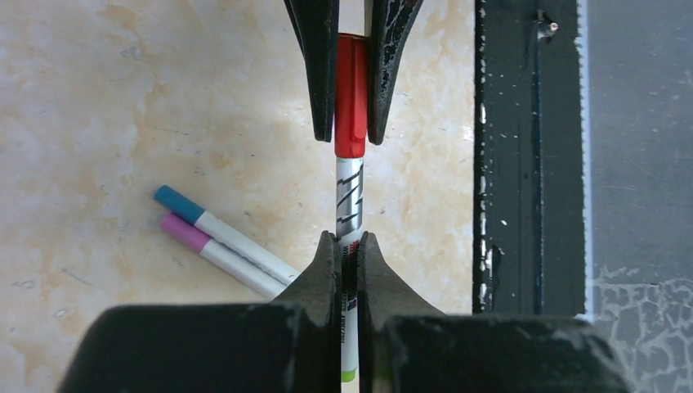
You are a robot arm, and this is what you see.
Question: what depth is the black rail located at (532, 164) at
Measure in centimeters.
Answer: roughly 32.6 cm

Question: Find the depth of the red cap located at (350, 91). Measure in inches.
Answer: roughly 4.5 in

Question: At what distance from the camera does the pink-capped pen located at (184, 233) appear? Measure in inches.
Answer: roughly 8.8 in

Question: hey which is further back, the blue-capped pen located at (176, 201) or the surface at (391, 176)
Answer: the surface at (391, 176)

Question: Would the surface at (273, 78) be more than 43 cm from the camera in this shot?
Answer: no

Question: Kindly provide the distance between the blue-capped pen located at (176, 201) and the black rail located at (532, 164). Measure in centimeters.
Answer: roughly 29.9 cm

